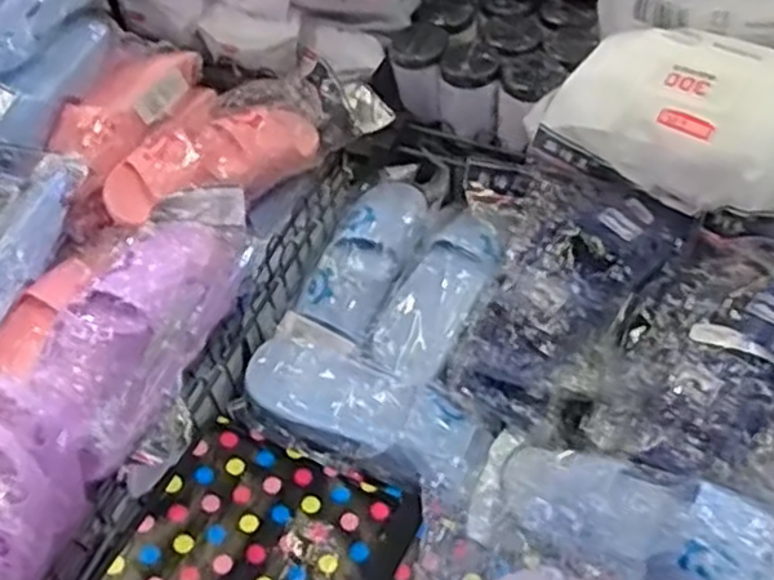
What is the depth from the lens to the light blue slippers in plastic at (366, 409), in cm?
89.3
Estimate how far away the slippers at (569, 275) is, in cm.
93.1
